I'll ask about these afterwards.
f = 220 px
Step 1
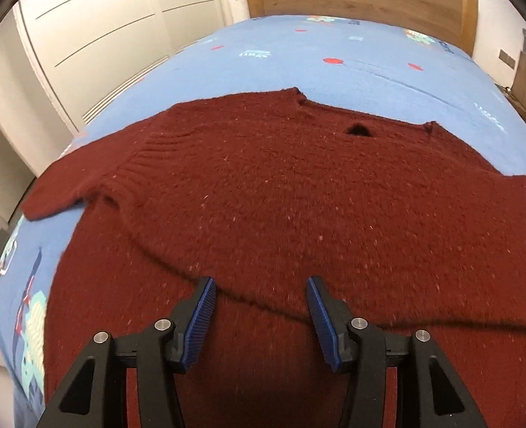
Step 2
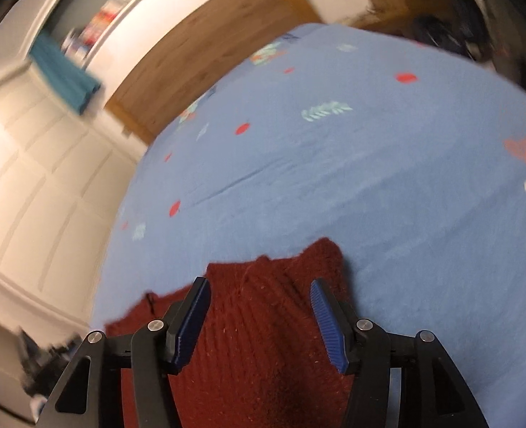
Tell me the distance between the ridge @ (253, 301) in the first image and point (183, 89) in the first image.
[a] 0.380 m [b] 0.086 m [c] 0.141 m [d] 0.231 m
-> a
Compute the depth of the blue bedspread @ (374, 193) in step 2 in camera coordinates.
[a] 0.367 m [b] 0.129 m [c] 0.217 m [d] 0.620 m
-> c
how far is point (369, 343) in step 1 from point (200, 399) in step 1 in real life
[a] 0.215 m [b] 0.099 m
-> b
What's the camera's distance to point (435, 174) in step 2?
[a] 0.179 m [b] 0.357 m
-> a
